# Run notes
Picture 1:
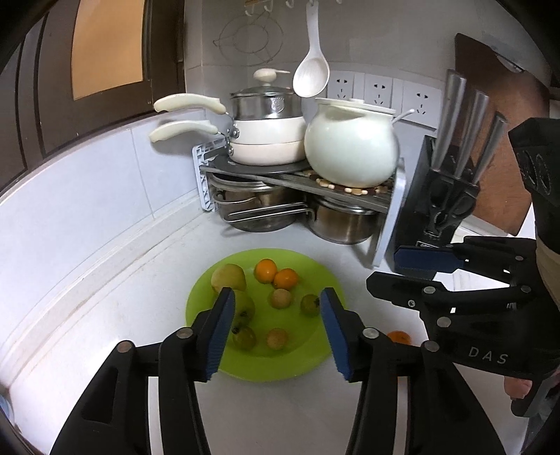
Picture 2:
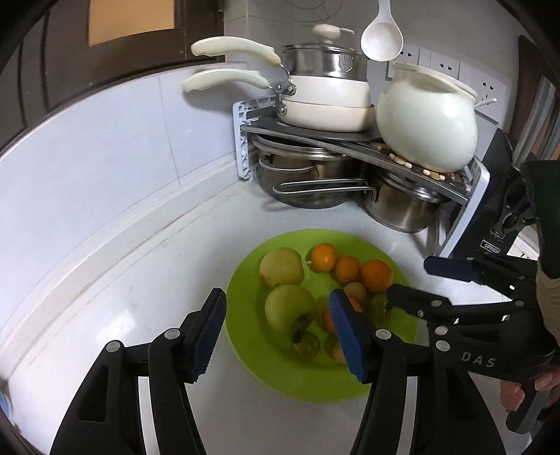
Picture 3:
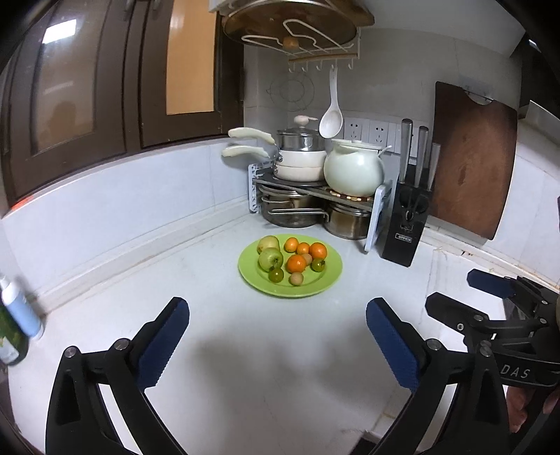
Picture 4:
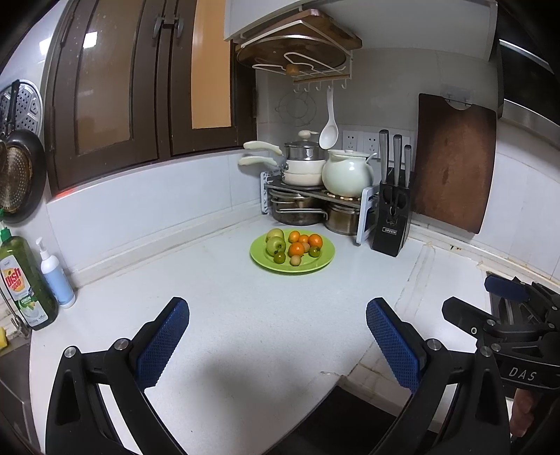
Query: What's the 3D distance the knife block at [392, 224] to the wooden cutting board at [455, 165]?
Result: 28.7 centimetres
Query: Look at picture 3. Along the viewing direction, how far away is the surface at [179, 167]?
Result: 48.7 centimetres
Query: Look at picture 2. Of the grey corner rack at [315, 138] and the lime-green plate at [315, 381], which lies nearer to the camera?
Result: The lime-green plate
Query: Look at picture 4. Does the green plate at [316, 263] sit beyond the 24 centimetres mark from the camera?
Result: Yes
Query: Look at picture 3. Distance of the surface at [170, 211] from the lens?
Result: 50.9 centimetres
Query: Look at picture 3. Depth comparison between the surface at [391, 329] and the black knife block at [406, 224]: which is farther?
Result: The black knife block at [406, 224]
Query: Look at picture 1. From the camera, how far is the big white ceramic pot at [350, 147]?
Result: 25.7 centimetres
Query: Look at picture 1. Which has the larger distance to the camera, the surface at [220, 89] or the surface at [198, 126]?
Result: The surface at [220, 89]
